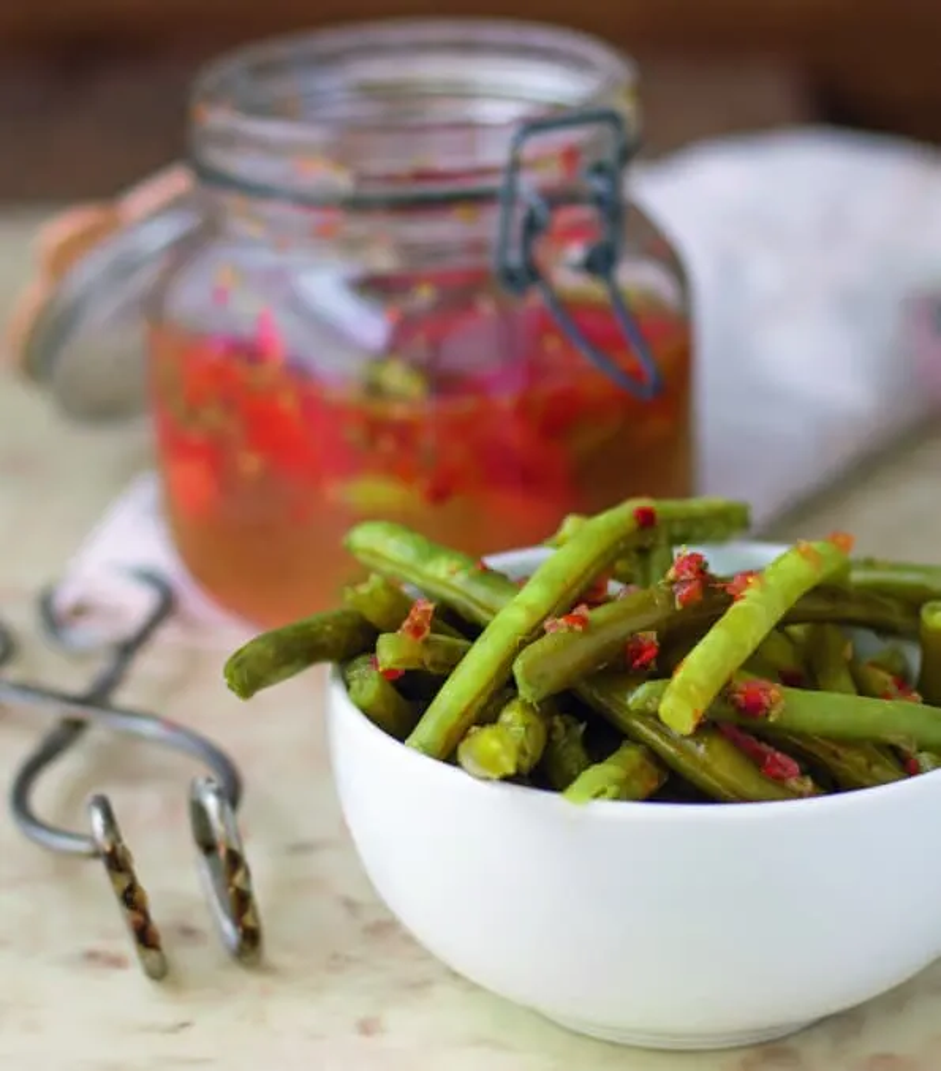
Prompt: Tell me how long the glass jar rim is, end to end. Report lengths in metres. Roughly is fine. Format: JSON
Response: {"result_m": 0.10}

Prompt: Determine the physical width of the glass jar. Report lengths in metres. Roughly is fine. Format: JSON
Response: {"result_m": 0.12}

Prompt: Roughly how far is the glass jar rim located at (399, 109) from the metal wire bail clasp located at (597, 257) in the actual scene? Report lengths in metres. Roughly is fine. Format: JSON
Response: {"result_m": 0.09}

